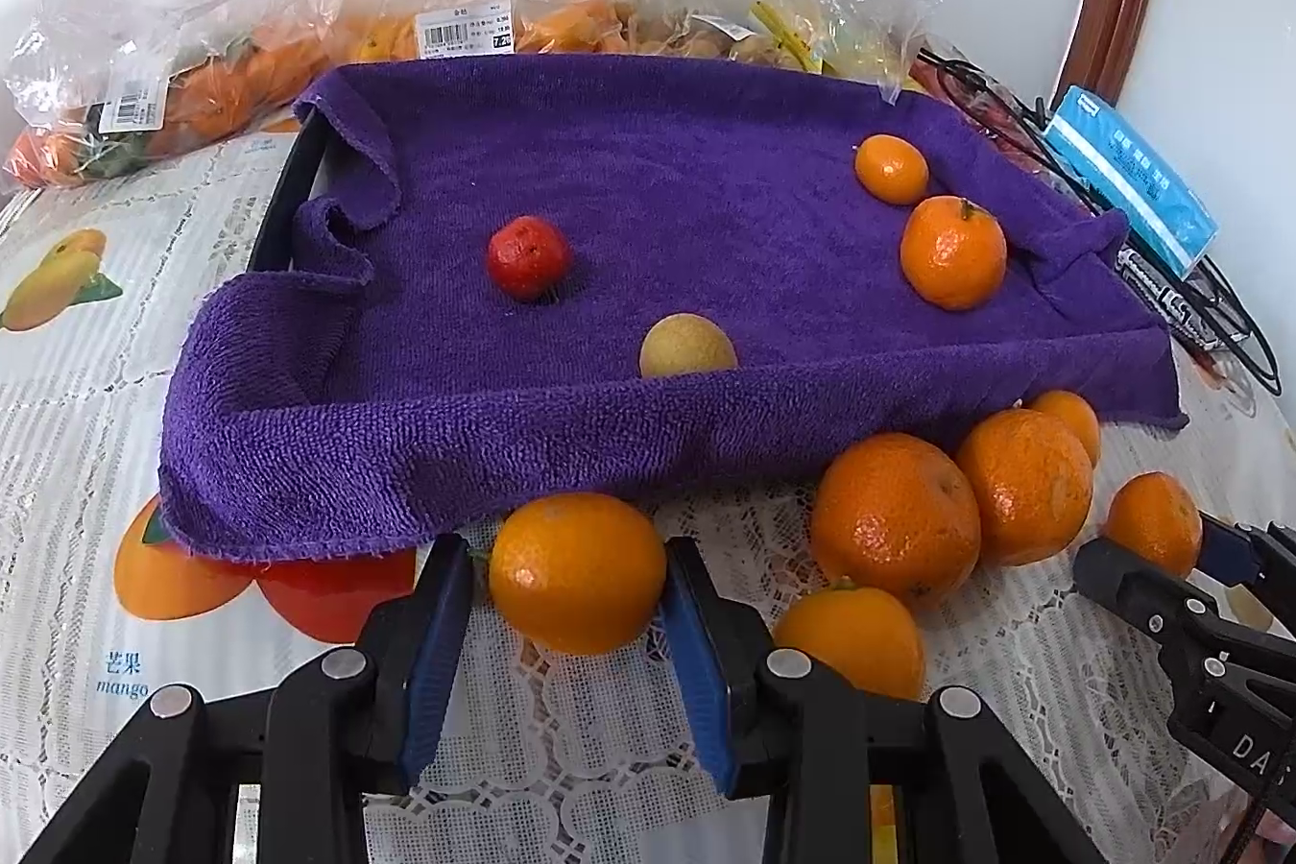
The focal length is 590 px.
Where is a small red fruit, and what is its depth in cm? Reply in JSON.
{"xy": [528, 261], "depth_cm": 15.9}
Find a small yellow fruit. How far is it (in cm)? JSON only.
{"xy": [683, 344], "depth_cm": 13.7}
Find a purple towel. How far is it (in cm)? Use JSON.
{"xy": [347, 421], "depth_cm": 10.1}
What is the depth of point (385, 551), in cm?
11.6
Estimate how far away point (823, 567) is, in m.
0.115
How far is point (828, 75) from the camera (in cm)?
25.9
